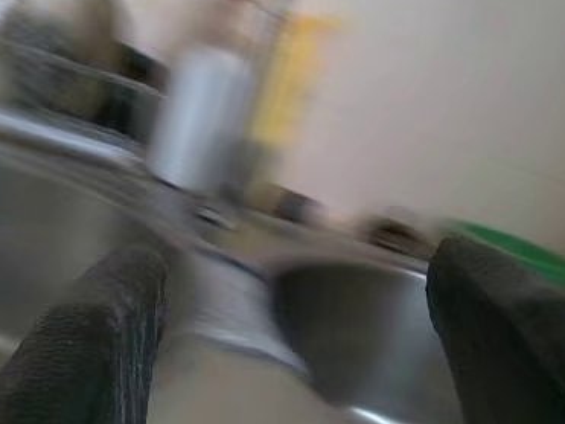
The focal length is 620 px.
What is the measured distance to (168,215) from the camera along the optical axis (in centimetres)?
47.6

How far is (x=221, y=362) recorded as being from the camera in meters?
0.279

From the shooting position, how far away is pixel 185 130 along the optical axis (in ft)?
1.753

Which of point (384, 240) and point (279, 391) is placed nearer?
point (279, 391)

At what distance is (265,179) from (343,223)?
4.82 inches

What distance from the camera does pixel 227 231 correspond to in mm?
492

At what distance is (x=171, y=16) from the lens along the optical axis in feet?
1.822

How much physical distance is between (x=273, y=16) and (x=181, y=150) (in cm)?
14.2

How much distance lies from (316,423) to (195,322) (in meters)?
0.090

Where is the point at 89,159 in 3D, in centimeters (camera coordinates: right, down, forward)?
(-16.6, -4.6, 51.7)

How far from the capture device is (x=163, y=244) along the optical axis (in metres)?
0.432

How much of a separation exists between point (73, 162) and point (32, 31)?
0.367 ft

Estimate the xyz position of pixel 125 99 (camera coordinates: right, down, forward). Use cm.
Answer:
(-13.5, -9.6, 51.9)

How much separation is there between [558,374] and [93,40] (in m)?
0.486

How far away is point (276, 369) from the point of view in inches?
11.31

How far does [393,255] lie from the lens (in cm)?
60.3

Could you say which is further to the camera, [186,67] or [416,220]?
[416,220]

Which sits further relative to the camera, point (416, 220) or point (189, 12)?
point (416, 220)

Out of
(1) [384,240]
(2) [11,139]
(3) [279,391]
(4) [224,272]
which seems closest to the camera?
(3) [279,391]

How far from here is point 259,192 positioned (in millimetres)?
570

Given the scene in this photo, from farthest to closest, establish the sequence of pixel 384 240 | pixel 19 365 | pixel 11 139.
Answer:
pixel 384 240, pixel 11 139, pixel 19 365

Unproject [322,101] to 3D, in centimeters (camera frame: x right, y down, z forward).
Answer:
(3.8, -10.8, 60.4)

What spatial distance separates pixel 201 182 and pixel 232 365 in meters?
0.289
